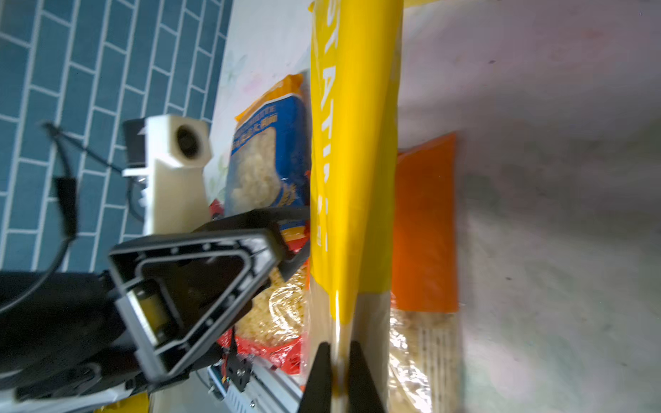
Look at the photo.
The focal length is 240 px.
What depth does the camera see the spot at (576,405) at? 16.4 centimeters
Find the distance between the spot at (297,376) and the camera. 33.3 centimeters
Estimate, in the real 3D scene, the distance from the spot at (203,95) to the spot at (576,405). 83.3 centimeters
